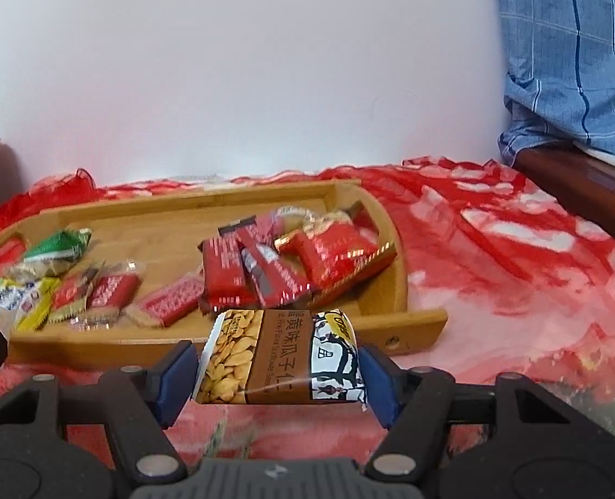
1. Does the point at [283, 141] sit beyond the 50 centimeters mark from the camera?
yep
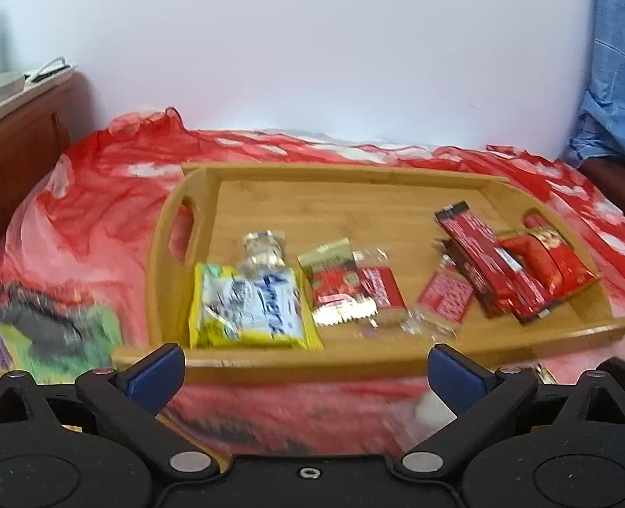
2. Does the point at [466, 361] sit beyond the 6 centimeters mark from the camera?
yep
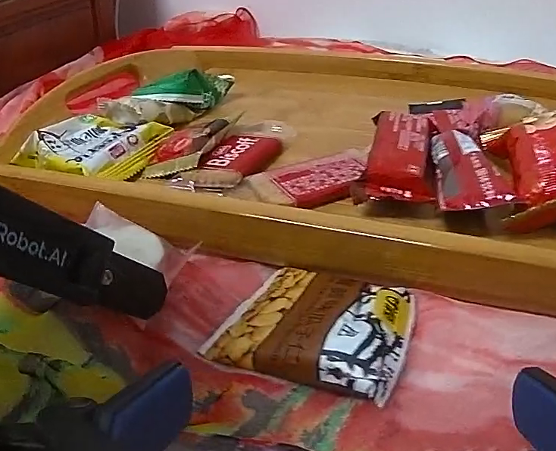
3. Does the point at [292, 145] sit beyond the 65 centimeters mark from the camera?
nope
